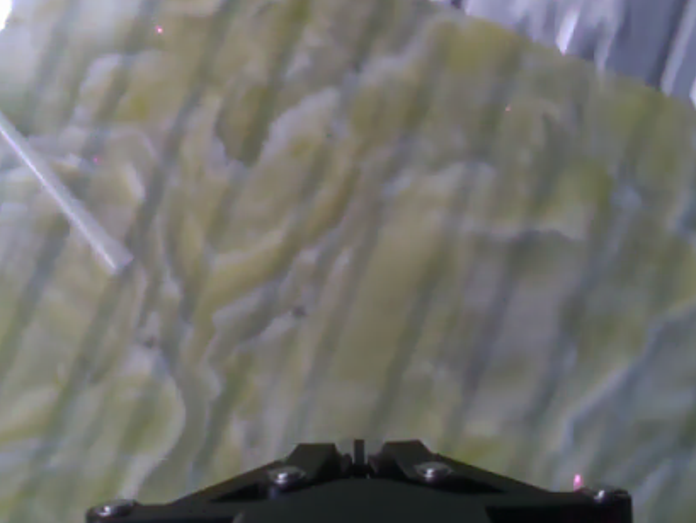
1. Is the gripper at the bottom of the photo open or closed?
The gripper appears to be closed, with its two jaws nearly meeting in the middle.
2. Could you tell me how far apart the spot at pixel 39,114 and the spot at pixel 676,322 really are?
approximately 36.4 cm
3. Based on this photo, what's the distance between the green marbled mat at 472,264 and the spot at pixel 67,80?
approximately 24.3 cm
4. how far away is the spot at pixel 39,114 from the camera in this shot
approximately 42.5 cm
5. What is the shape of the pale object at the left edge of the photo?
It is long, thin and straight, like a rod.
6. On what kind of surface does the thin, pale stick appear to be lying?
On a green and white marbled surface
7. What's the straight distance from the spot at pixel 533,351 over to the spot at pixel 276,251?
approximately 15.0 cm
